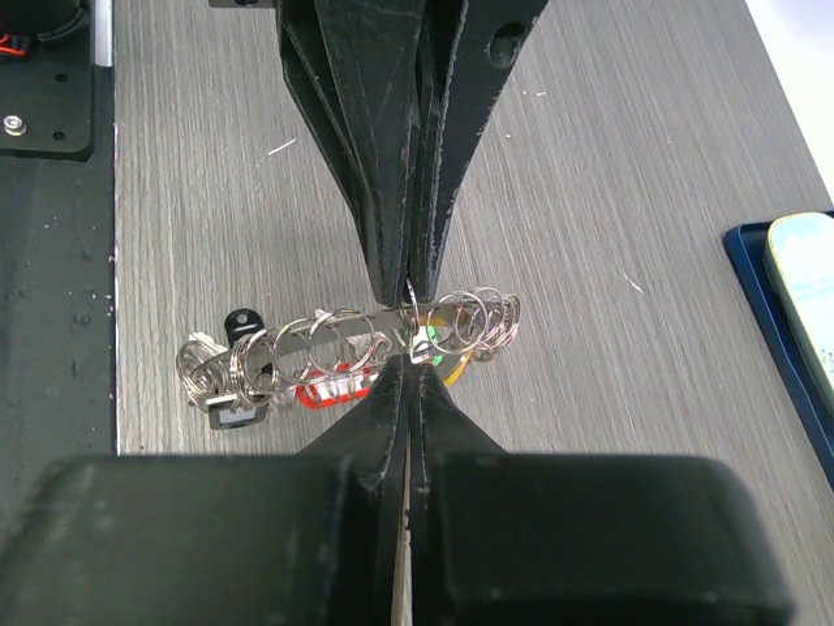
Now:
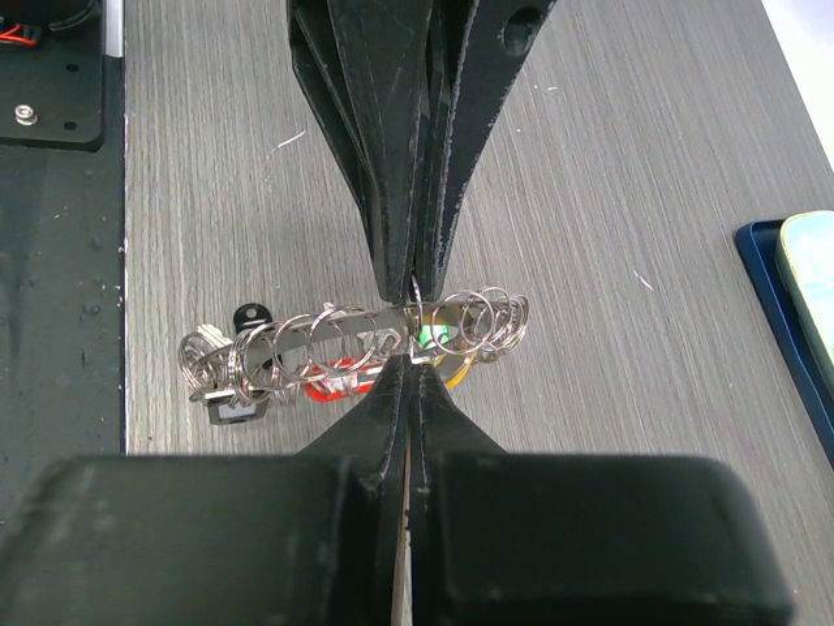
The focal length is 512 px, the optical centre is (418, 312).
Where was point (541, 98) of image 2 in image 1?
[530, 104]
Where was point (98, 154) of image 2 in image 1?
[88, 164]
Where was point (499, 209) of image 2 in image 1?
[489, 214]
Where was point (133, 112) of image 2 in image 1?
[123, 122]
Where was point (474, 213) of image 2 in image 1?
[465, 219]
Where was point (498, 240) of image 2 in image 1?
[488, 245]
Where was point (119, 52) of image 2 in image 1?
[108, 62]
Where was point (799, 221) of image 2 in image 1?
[786, 222]
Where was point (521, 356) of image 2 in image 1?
[513, 360]
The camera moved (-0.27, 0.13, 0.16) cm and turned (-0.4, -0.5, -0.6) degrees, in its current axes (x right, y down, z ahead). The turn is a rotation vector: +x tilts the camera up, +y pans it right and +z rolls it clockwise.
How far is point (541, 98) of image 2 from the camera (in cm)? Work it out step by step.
Match in image 1: (530, 104)
Lens distortion: small
With the camera's turn undone = (530, 104) rotated by (0.4, 0.5, 0.6) degrees = (537, 101)
Disparity in x = 537 - 541 = -4 px, too small to triangulate
Depth by eye ≈ 43.7 cm
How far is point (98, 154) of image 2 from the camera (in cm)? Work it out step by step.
Match in image 1: (88, 164)
Lens distortion: small
With the camera's turn undone = (88, 164) rotated by (0.4, 0.5, 0.6) degrees = (95, 158)
Disparity in y = 158 - 154 = 4 px, too small to triangulate
Depth by eye ≈ 29.4 cm
